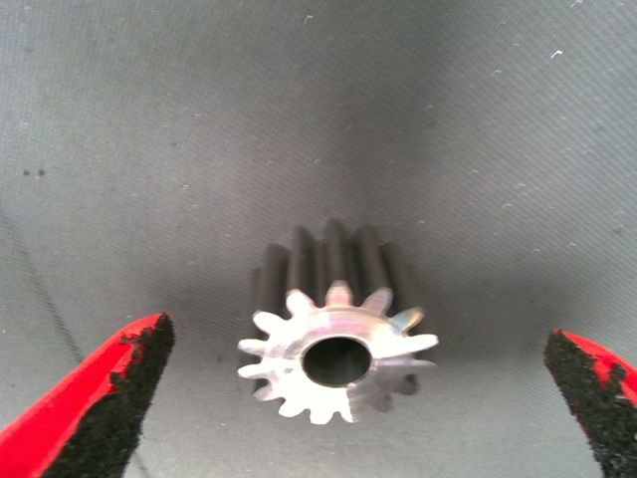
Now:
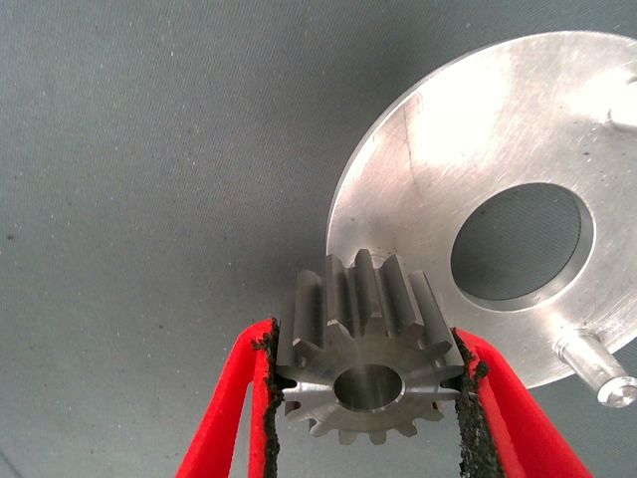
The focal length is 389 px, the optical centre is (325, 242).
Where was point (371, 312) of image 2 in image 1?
on the gripper
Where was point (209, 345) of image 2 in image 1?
[488, 194]
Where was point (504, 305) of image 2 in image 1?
out of view
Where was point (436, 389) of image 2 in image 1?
on the gripper
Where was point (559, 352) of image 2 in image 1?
out of view
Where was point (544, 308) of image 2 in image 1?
out of view
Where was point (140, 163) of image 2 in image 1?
out of view
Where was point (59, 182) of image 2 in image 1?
out of view
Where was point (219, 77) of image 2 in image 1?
out of view
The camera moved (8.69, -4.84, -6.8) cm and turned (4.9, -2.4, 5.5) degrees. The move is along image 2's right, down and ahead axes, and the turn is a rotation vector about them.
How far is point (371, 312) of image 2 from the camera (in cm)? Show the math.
In image 1: it moves with the camera, so can't triangulate
Estimated depth: about 7.6 cm
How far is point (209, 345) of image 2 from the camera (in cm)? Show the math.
In image 1: (488, 194)
Lens distortion: small
With the camera's turn undone = (488, 194) rotated by (-4.9, 2.4, -5.5) degrees = (502, 211)
Disparity in x = 502 - 209 = 293 px
Pixels from centre = 502 - 325 = 177 px
Depth = (focal length * move right - pixels from centre * move ahead) / disparity = (389 * 8.69 - 177 * (-6.8)) / 293 = (3380.41 - (-1203.6)) / 293 = 4584.01 / 293 = 15.6 cm
